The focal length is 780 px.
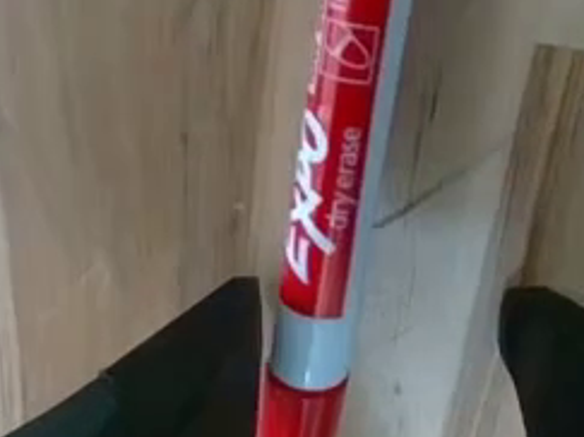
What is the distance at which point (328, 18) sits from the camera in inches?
3.33

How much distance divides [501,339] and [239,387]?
0.140 feet

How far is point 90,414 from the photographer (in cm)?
6.8

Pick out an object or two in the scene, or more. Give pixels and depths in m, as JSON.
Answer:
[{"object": "red-and-white marker", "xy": [340, 109], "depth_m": 0.087}]

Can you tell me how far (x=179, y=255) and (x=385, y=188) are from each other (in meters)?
0.03

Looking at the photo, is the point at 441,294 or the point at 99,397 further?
the point at 441,294

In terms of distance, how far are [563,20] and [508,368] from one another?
0.05 meters

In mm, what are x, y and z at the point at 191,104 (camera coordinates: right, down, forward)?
(-13, -15, 101)

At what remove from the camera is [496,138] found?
96 millimetres

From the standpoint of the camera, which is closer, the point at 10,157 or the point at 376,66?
the point at 376,66

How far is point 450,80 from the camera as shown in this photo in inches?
3.70

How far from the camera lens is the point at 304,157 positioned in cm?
9.1

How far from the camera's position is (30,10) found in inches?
3.92

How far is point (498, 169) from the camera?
98 millimetres

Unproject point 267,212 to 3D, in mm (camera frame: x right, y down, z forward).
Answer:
(-3, -1, 107)

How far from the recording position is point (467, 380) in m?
0.11
